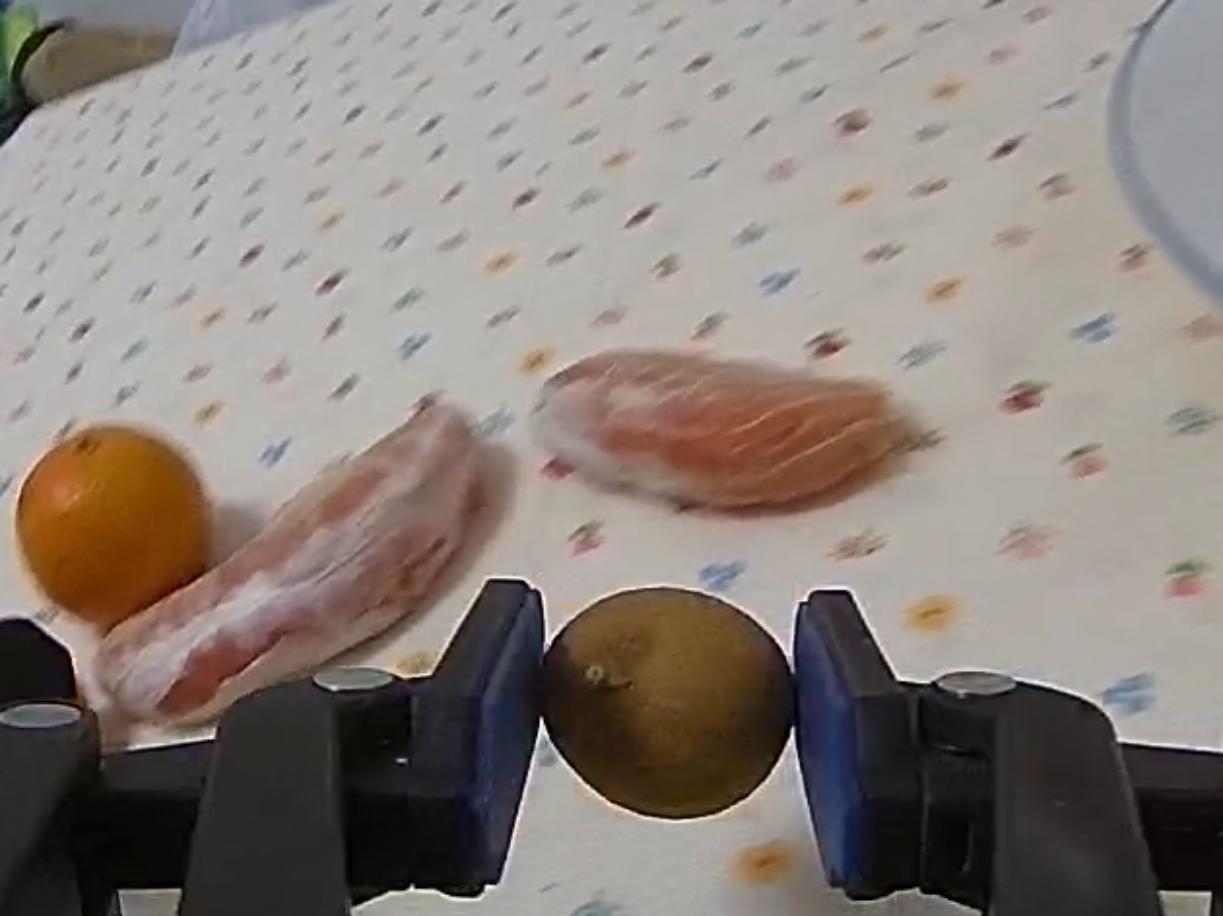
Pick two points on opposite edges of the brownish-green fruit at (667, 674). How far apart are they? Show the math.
True span ≈ 2.1 cm
Endpoints: (667, 588), (667, 817)
Span in pixels = 817 - 588 = 229 px
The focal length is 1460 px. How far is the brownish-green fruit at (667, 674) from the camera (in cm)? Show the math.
Distance = focal length · true span / span in pixels = 1460 · 2.1 / 229 = 13.4 cm
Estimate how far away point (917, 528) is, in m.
0.230
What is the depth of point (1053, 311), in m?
0.267
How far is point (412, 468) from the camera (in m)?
0.259
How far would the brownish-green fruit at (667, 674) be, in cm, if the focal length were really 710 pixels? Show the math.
Distance = focal length · true span / span in pixels = 710 · 2.1 / 229 = 6.5 cm
